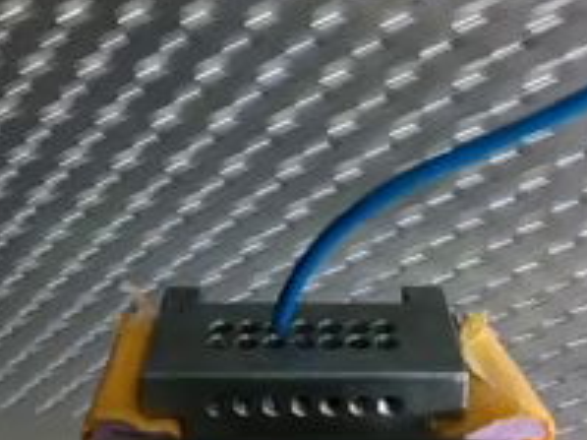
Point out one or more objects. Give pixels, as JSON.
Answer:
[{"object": "blue cable", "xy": [573, 104]}]

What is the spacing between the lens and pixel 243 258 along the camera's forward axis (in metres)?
0.337

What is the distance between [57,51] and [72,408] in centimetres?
22.1

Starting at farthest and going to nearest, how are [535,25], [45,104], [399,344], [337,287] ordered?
[337,287] → [45,104] → [535,25] → [399,344]

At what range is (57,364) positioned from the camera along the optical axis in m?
0.415

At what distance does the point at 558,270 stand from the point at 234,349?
0.717ft

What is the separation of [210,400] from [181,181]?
0.675ft

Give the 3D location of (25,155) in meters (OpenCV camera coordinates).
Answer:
(-0.097, -0.023, 0.320)

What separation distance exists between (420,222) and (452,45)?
0.239 ft

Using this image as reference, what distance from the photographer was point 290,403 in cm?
11.3

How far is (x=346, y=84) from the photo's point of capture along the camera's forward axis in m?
0.271

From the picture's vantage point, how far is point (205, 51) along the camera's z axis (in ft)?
0.891

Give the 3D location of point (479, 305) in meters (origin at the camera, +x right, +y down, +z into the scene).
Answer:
(0.069, 0.032, 0.331)

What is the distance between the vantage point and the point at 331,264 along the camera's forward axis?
1.083ft

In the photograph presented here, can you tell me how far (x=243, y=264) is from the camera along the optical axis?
0.339m

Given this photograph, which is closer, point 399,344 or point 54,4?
point 399,344

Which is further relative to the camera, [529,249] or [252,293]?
[252,293]

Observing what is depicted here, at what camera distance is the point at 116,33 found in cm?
27.4
